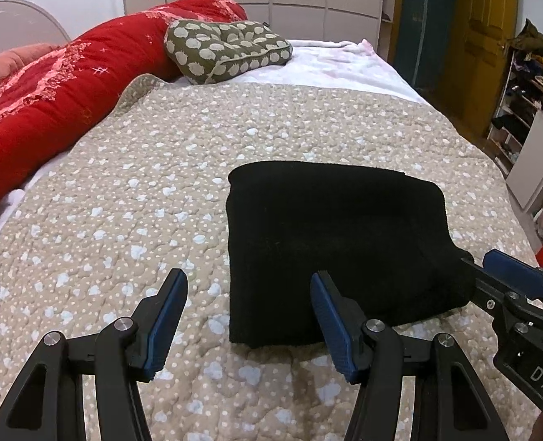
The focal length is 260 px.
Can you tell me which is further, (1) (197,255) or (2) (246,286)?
(1) (197,255)

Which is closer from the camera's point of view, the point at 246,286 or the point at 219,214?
the point at 246,286

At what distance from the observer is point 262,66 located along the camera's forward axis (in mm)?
657

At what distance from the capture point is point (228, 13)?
2.900 feet

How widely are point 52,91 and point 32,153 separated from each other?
0.445 feet

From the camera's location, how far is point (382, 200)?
20.0 cm

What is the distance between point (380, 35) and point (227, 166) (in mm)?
2683

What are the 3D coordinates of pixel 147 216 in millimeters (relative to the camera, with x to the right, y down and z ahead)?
(-132, -4, 251)

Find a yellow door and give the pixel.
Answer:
(476, 38)

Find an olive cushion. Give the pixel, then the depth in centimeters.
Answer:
[226,50], 52.8 centimeters

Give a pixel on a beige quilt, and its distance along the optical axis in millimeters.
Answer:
[151, 200], 267 millimeters

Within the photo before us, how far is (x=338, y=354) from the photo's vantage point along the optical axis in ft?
0.257

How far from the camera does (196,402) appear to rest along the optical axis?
0.453 ft

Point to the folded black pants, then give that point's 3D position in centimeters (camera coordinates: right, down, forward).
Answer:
(335, 246), at (4.4, 1.8, 17.3)

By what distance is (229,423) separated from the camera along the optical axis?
130 millimetres

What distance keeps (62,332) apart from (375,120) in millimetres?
548

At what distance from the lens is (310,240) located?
0.175 metres

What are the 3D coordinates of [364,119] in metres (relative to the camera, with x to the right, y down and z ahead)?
(0.176, -0.186, 0.431)

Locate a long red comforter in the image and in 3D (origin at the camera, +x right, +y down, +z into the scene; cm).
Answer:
[43, 96], at (-41.4, -23.0, 28.9)

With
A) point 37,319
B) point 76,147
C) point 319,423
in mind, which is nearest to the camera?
point 319,423

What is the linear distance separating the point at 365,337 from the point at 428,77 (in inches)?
139.71

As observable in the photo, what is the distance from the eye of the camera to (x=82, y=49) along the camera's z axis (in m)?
0.371
